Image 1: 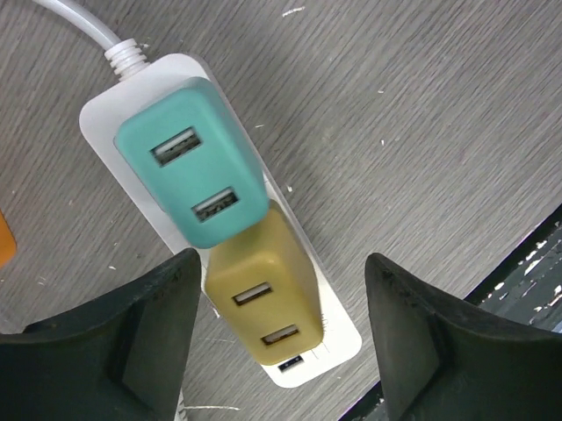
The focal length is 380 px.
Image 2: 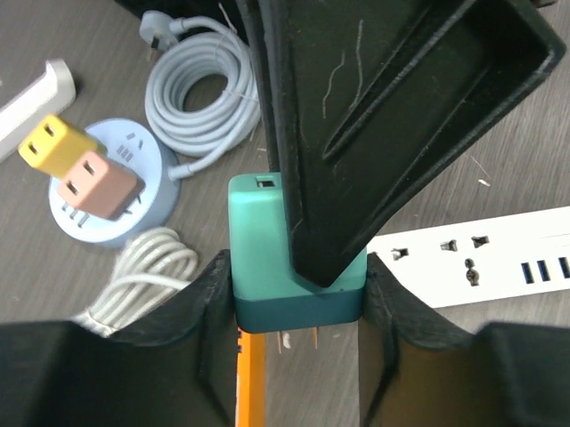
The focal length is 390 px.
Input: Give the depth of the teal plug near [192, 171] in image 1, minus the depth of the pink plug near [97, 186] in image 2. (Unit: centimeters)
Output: -17.9 cm
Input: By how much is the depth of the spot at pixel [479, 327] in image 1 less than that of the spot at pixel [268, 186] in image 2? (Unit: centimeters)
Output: 3.4 cm
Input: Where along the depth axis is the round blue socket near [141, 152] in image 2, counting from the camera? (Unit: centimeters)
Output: about 32.2 cm
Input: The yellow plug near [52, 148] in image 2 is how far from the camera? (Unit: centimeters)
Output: about 29.1 cm
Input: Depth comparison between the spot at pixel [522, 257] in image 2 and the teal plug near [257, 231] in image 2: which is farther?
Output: the spot at pixel [522, 257] in image 2
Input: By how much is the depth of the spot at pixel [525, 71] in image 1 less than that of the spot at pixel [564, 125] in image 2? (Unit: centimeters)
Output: 9.0 cm
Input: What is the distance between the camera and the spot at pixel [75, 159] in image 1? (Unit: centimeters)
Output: about 16.6 cm
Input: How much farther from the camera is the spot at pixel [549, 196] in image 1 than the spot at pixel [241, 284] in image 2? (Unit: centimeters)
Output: 9.4 cm
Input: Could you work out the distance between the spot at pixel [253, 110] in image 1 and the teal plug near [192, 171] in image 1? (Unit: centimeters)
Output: about 8.2 cm
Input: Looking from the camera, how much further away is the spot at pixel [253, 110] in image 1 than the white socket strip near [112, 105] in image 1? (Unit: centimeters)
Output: about 4.2 cm
